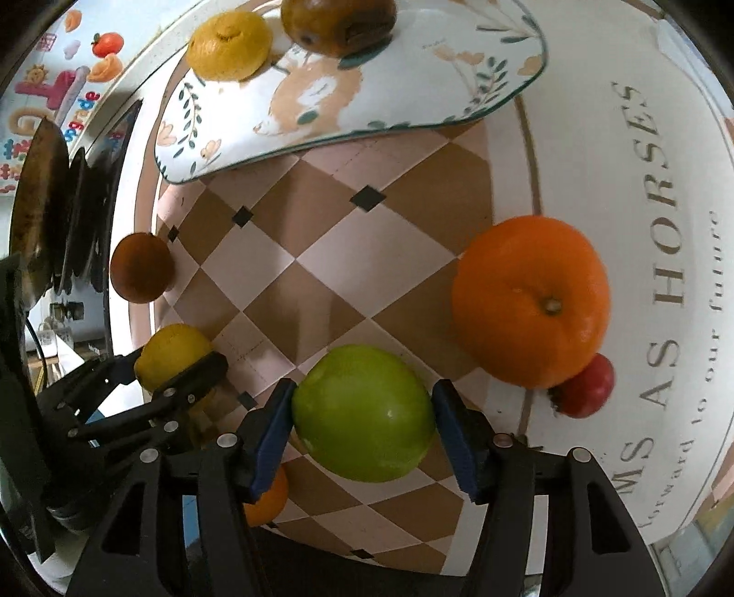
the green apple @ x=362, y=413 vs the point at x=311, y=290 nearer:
The green apple @ x=362, y=413
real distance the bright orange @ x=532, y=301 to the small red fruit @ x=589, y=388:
2.2 inches
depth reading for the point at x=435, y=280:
5.1 inches
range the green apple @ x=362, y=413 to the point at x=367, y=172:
4.5 inches
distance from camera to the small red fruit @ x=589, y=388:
3.4 inches
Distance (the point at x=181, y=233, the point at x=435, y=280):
7.6 inches
